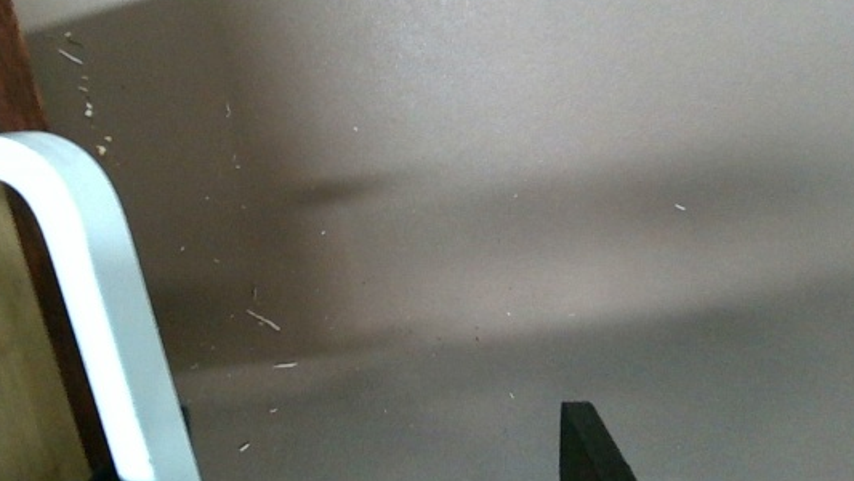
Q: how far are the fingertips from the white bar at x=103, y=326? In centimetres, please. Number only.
8.1
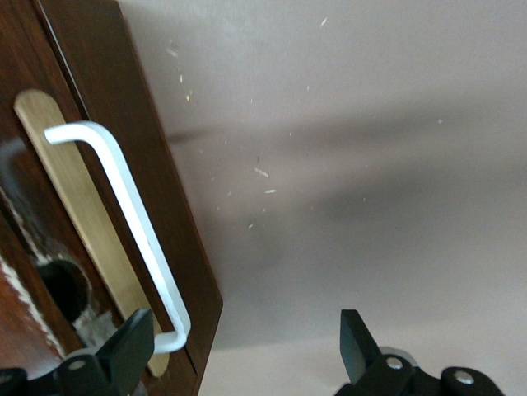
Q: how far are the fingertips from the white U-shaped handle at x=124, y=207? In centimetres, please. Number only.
9.6
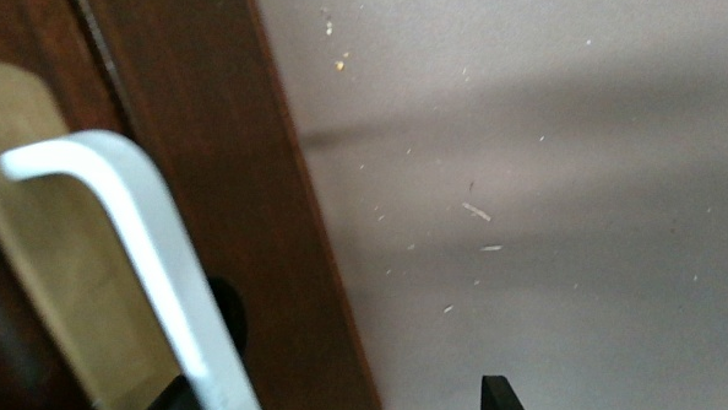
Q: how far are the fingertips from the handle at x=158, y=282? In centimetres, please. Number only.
7.8
